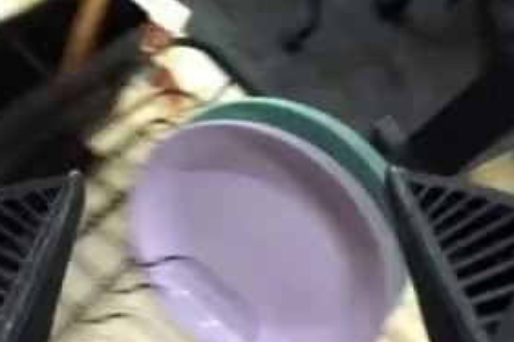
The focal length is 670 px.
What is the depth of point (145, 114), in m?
0.538
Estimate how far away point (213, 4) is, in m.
1.972
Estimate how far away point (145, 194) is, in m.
0.442
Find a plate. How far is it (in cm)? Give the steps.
Position in the image: (258, 247)
Edges: (140, 178), (387, 313)
Size in pixels = √((387 - 140)² + (313 - 178)²) = 281 px
Physical size ≈ 17.5 cm
Distance from the camera = focal length · physical size / size in pixels = 670 · 17.5 / 281 = 41.7 cm
